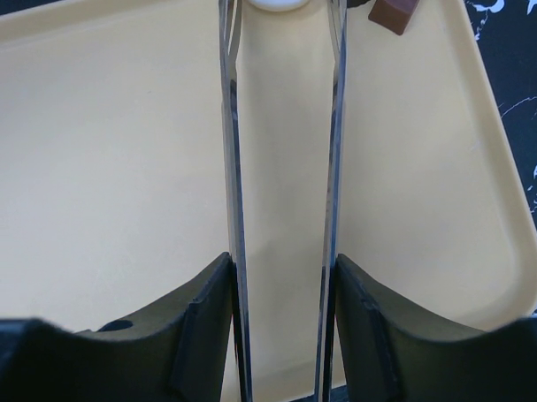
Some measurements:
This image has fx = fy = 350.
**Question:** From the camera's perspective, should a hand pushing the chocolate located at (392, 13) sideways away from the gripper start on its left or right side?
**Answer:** Left

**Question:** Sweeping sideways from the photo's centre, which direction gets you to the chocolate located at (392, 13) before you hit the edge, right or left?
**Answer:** Right

